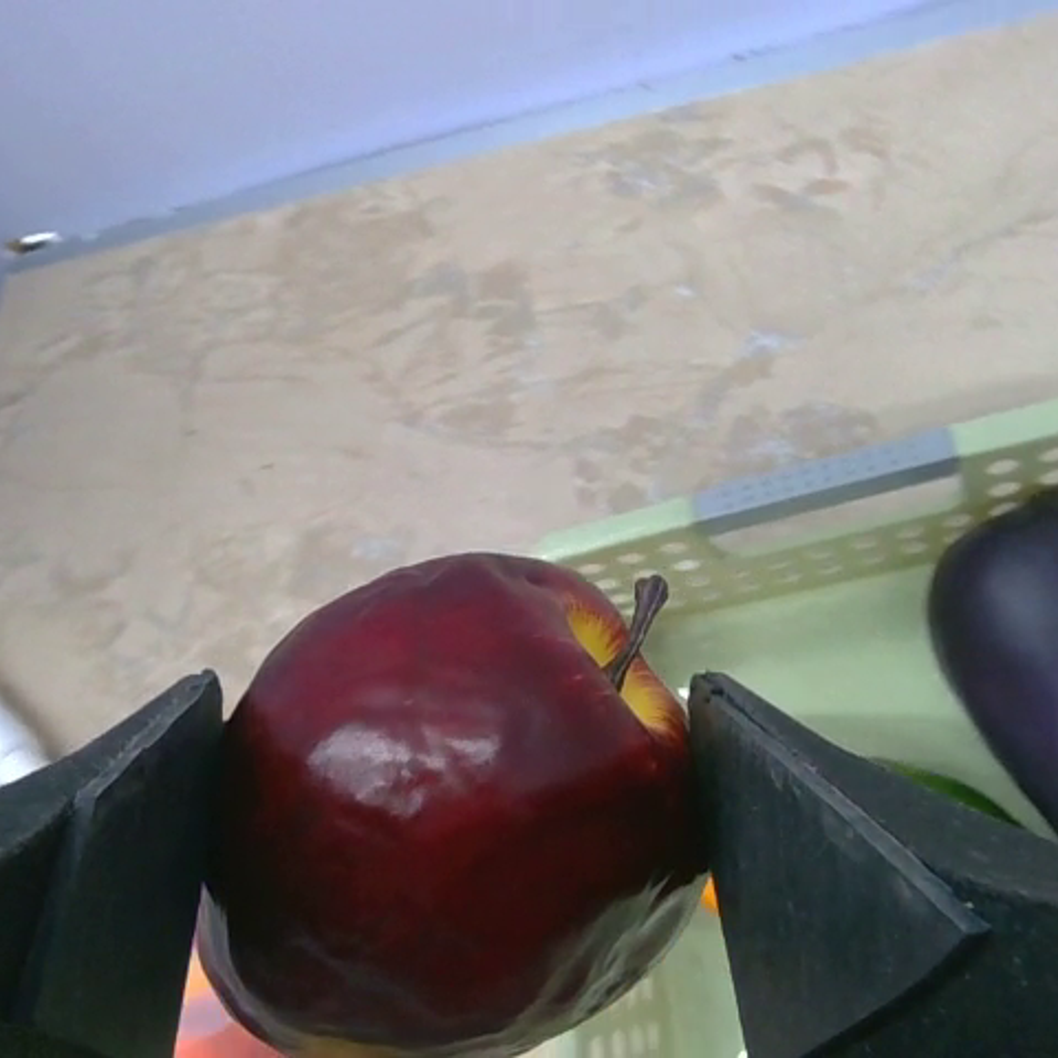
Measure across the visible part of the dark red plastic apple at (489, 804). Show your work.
True span ≈ 6.4 cm
Opposite edges: (219, 804), (693, 804)
Apparent span = 693 − 219 = 474 px
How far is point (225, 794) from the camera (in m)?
0.130
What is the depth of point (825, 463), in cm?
29.5
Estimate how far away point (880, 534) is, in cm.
32.2
